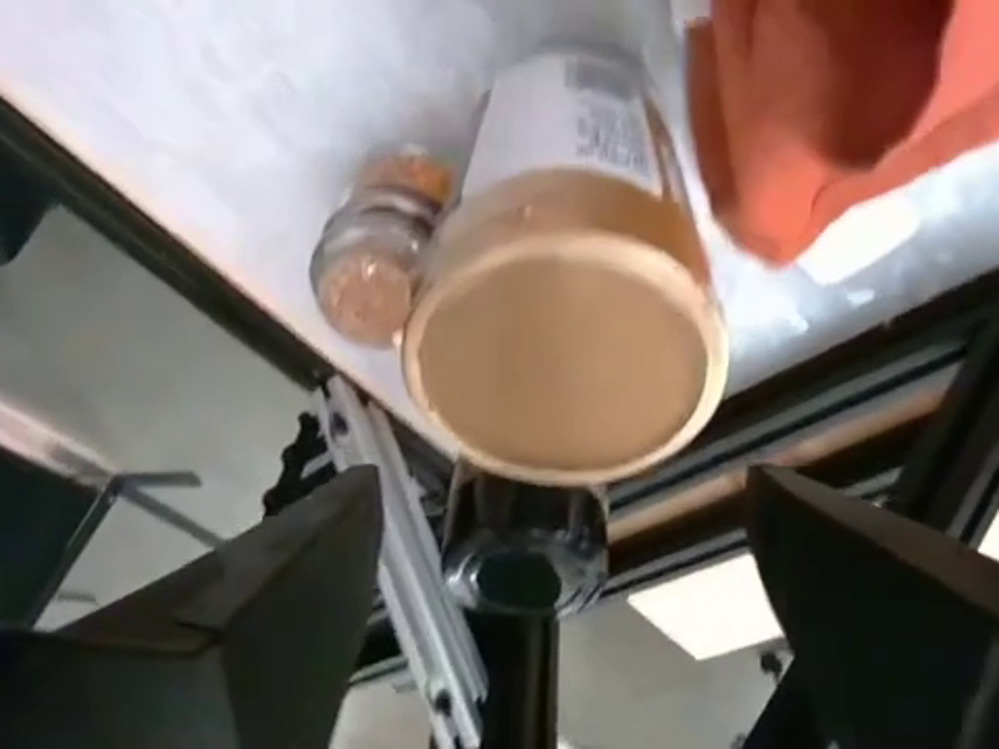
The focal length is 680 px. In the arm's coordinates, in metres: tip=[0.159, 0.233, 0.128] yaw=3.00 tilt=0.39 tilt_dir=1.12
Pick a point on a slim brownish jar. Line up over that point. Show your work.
Slim brownish jar: at (375, 271)
Where the gripper would land: (579, 389)
Offset right in the picture ≈ -0.055 m
Offset up in the picture ≈ -0.012 m (measured in the arm's xy plane; from this camera angle, the point appears above the landing spot)
Picture right, in the arm's axes = (cos(yaw), sin(yaw)) = (cos(3.00), sin(3.00)) = (-0.990, 0.141)
Picture up, in the arm's axes = (-sin(yaw), cos(yaw)) = (-0.141, -0.990)
Move = offset right × picture right + offset up × picture up = -0.055 × (-0.990, 0.141) + (-0.012) × (-0.141, -0.990) = (0.056, 0.004) m
Goal = tip + move = (0.159, 0.233) + (0.056, 0.004) = (0.215, 0.237) m
Length of the move = √(0.056² + 0.004²) = 0.056 m
Lined up already (within 0.02 m)? 0.056 ≥ 0.02, so no
